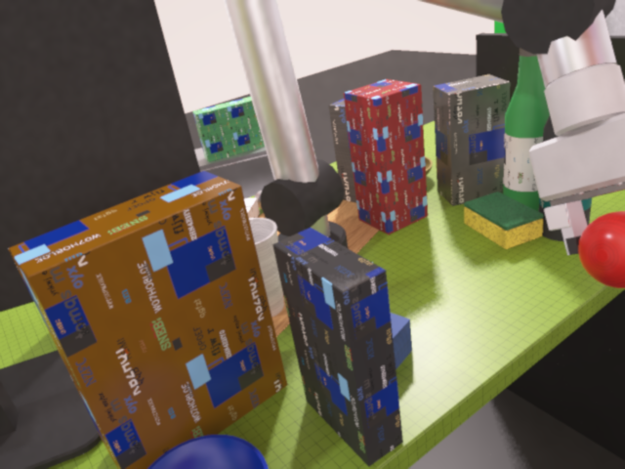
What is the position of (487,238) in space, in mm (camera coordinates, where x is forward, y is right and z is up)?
(695, 232, -6)

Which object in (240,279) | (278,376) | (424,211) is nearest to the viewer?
(240,279)

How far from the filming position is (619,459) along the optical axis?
51.37 inches

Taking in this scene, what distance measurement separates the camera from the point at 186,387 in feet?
1.423

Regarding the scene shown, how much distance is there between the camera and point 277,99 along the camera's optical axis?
0.597 metres

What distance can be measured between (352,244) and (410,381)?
0.893 feet

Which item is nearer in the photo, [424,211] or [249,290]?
[249,290]

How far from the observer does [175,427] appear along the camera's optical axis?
1.438 ft

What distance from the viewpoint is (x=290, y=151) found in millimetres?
622

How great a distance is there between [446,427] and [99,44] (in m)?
0.433

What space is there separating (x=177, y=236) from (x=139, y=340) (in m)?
0.083

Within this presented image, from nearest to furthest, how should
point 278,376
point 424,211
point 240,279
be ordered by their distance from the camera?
point 240,279
point 278,376
point 424,211

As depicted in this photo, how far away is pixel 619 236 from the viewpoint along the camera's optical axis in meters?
0.419

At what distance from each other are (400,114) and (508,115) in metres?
0.141

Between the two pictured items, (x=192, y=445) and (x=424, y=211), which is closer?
(x=192, y=445)

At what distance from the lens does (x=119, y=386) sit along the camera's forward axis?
15.51 inches

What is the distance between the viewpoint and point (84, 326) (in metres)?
0.363

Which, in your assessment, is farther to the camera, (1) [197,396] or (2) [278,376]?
(2) [278,376]

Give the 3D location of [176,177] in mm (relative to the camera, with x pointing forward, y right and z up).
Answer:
(485, -126, 53)

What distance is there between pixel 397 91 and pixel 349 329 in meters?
0.407

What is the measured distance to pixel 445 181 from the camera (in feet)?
2.607

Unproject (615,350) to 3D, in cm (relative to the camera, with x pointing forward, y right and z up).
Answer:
(119.6, 68.9, -26.3)

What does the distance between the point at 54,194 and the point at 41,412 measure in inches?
8.77
